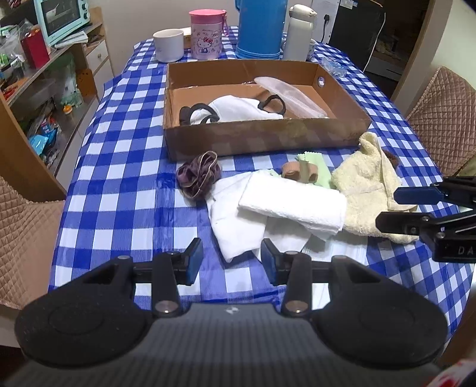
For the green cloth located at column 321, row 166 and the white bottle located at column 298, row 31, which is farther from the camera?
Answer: white bottle
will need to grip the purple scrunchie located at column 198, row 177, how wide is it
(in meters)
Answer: 0.058
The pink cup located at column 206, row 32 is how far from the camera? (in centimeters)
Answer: 46.6
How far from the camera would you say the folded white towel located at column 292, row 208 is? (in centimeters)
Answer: 23.0
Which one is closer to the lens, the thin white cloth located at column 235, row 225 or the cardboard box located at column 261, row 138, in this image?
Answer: thin white cloth
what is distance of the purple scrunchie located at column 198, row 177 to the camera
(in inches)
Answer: 10.1
